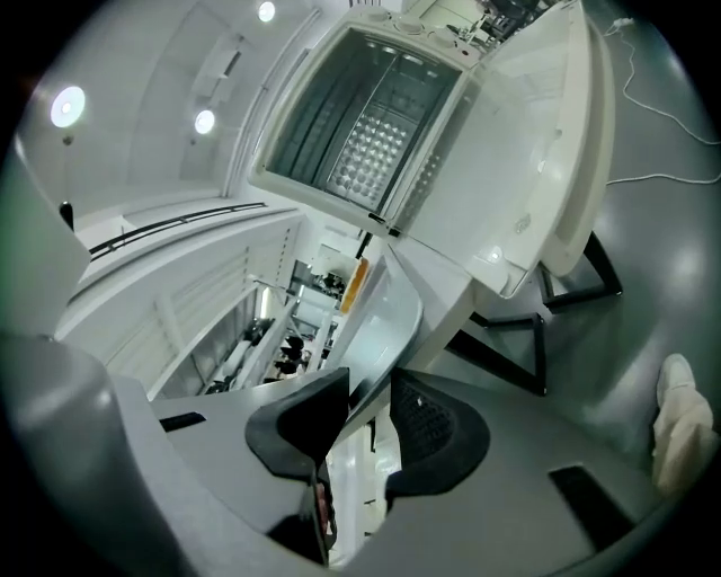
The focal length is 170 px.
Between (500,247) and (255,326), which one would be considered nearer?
(500,247)

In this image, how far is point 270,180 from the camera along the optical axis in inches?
8.44

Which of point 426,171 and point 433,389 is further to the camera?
point 426,171

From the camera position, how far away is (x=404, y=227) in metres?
0.24

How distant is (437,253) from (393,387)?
9.9cm

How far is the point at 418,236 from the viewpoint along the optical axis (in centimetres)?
17.9

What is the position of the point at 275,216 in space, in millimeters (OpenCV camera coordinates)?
(-1858, -1424, 3019)

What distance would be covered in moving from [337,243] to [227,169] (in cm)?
350.3

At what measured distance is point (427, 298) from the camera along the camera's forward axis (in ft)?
0.40

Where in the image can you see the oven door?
(531, 169)

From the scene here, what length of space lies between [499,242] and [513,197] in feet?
0.09

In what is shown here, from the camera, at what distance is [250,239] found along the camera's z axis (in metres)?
2.36

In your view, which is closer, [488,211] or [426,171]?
[488,211]

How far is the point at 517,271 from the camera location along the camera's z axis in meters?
0.05

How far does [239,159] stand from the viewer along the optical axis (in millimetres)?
3091

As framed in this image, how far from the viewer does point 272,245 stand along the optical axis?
351.1cm

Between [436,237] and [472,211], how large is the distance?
0.136 feet

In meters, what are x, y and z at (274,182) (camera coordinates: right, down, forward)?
(-0.143, -0.161, 0.216)
